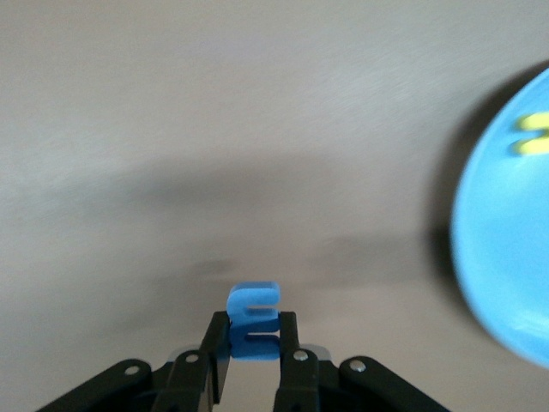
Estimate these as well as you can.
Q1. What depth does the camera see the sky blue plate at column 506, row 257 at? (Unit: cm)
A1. 20.8

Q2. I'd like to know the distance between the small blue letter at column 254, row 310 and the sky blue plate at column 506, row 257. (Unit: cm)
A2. 16.6

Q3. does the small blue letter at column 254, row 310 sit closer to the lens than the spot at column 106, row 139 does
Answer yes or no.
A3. yes

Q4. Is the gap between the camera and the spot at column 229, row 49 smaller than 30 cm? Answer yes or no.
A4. yes

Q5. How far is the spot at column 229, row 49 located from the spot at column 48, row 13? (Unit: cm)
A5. 11.3

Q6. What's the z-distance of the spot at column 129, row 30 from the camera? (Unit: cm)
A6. 20.0

